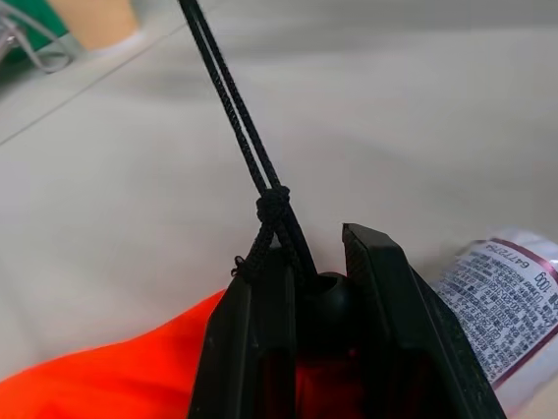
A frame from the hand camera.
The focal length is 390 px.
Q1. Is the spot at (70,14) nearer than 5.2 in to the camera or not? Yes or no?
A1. no

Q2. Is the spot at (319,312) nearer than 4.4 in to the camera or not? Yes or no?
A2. yes

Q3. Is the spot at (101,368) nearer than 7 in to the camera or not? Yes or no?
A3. yes

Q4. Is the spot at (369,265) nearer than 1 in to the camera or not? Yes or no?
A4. no

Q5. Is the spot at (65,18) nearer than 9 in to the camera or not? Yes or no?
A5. no

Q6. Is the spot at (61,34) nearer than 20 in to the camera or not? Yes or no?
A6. yes

